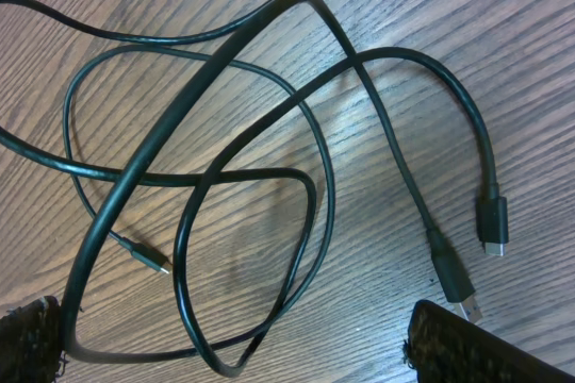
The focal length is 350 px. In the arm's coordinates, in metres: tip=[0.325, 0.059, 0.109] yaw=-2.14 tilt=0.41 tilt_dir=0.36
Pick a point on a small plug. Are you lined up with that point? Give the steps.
Small plug: at (143, 253)
Going straight down, the gripper lands at: (307, 217)
Gap right in the picture ~ -0.113 m
Gap up in the picture ~ -0.038 m
Picture right, in the arm's axes = (cos(yaw), sin(yaw)) = (cos(-2.14), sin(-2.14)) = (-0.539, -0.842)
Picture up, in the arm's axes = (-sin(yaw), cos(yaw)) = (0.842, -0.539)
Move = gap right * picture right + gap up * picture up = -0.113 * (-0.539, -0.842) + (-0.038) * (0.842, -0.539) = (0.029, 0.116) m
New position = tip + move = (0.325, 0.059) + (0.029, 0.116) = (0.354, 0.175) m
Distance to move = sqrt(0.029**2 + 0.116**2) = 0.120 m
Lined up (within 0.02 m)? 0.120 >= 0.02, so no
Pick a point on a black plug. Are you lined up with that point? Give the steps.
Black plug: at (453, 276)
Going straight down, the gripper lands at: (307, 217)
Gap right in the picture ~ 0.076 m
Gap up in the picture ~ -0.025 m
Picture right, in the arm's axes = (cos(yaw), sin(yaw)) = (cos(-2.14), sin(-2.14)) = (-0.539, -0.842)
Picture up, in the arm's axes = (-sin(yaw), cos(yaw)) = (0.842, -0.539)
Move = gap right * picture right + gap up * picture up = 0.076 * (-0.539, -0.842) + (-0.025) * (0.842, -0.539) = (-0.062, -0.051) m
New position = tip + move = (0.325, 0.059) + (-0.062, -0.051) = (0.263, 0.008) m
Distance to move = sqrt((-0.062)**2 + (-0.051)**2) = 0.080 m
Lined up (within 0.02 m)? 0.080 >= 0.02, so no
